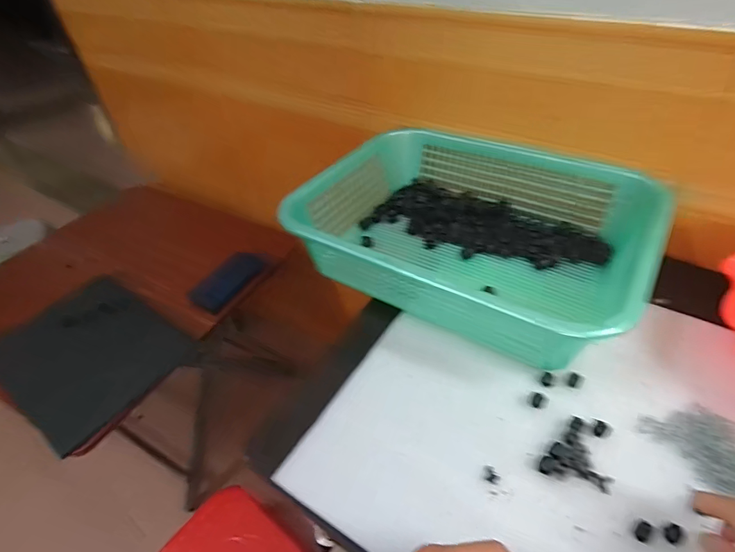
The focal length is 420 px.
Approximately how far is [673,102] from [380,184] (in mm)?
370

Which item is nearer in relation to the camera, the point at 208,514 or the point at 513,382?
the point at 513,382

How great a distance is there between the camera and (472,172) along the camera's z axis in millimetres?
620

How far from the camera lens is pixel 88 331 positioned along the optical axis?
801mm

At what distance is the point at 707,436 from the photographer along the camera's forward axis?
360mm

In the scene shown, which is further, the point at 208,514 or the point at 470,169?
the point at 208,514

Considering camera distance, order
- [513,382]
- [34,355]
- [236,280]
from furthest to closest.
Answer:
1. [236,280]
2. [34,355]
3. [513,382]

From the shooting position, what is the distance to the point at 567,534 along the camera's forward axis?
32.5 cm

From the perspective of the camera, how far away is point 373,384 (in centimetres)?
42.3

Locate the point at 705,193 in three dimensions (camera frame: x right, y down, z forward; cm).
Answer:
(38.7, -9.4, 48.5)

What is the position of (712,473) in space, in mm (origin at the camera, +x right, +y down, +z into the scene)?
(277, 158, 340)

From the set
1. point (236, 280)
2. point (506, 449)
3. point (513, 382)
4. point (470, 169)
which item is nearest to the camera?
point (506, 449)

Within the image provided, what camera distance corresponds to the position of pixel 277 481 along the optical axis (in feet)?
1.216

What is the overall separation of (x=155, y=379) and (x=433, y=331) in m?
0.498

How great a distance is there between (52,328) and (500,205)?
0.786 m

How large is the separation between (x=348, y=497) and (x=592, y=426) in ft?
0.736

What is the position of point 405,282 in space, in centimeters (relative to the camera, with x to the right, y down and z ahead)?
(4.1, 0.7, 45.7)

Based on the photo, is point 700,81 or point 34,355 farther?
point 34,355

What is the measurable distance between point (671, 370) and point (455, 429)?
22.7 centimetres

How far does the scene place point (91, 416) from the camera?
644 mm

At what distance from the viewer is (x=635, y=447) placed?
14.35 inches

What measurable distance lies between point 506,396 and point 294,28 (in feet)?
2.642

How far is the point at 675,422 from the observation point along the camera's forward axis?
37.6cm
